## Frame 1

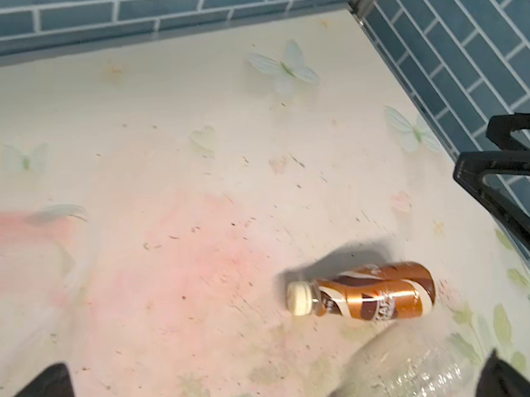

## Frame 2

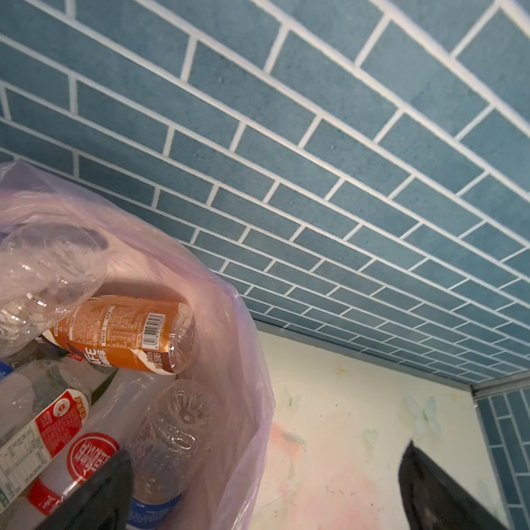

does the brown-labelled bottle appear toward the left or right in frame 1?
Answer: Right.
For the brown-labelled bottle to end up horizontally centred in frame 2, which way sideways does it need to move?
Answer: Right.
